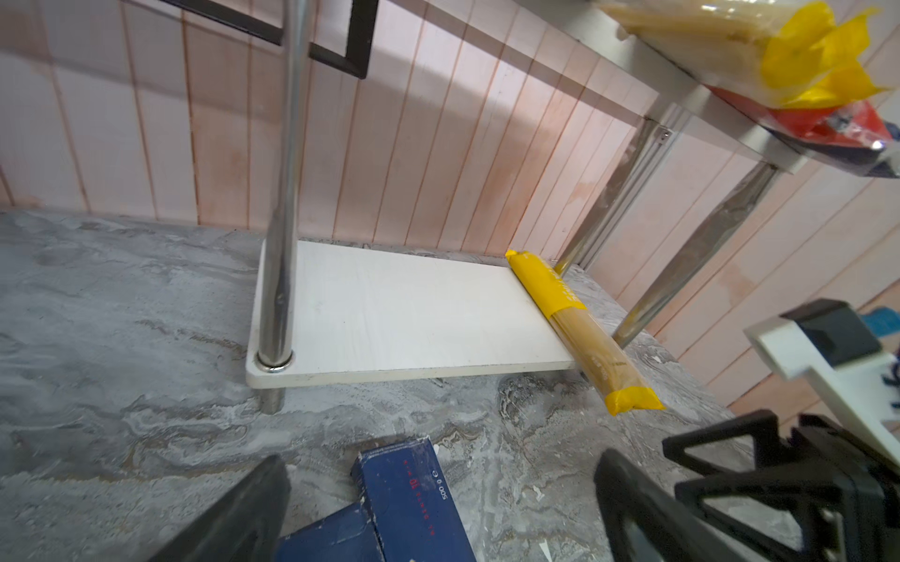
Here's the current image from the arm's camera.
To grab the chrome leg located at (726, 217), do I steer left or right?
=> Right.
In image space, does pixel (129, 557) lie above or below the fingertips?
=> Below.
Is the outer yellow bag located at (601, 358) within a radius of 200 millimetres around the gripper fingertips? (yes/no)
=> No.
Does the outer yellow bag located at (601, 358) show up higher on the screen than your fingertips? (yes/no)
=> Yes.
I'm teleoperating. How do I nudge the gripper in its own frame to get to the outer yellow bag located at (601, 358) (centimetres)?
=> Right 21 centimetres; down 16 centimetres; forward 26 centimetres.
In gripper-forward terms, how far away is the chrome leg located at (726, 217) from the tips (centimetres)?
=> 29 centimetres.
